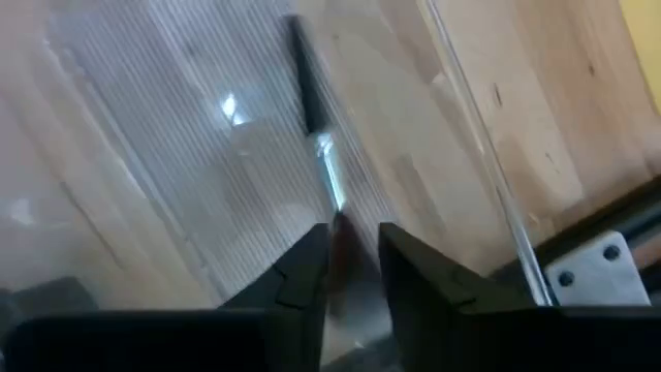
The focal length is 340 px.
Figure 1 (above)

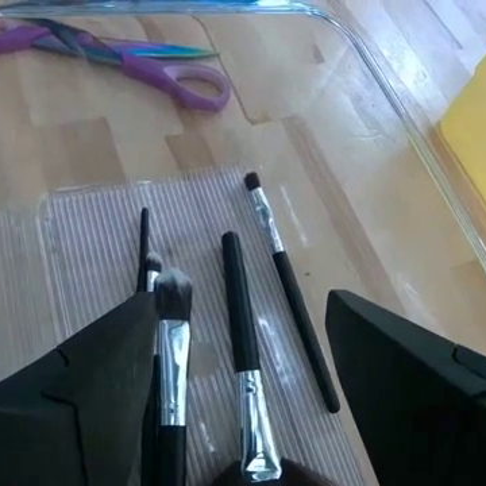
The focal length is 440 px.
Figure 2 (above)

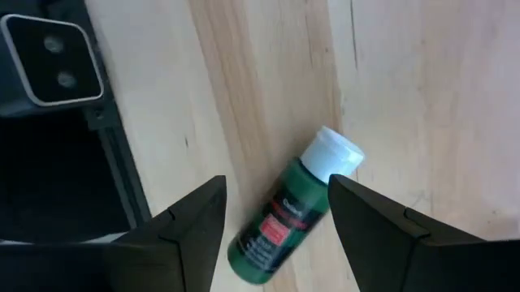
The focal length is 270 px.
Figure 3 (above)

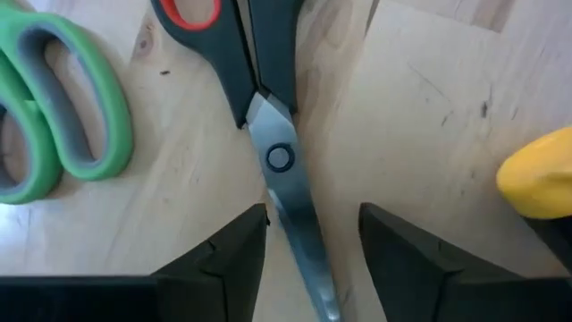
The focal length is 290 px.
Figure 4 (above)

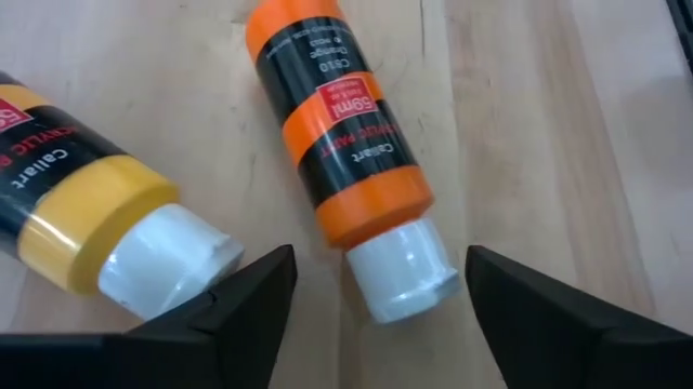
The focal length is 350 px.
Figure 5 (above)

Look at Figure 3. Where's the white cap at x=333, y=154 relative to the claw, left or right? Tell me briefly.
Right.

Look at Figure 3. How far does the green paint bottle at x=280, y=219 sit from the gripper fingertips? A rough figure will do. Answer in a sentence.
The fingertips are 38 millimeters from the green paint bottle at x=280, y=219.

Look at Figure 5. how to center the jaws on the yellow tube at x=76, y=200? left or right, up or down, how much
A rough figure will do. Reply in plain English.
Needs 68 millimeters to the left and 30 millimeters up to point at the yellow tube at x=76, y=200.

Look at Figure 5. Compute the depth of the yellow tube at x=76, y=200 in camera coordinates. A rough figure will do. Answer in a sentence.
That's 73 millimeters.

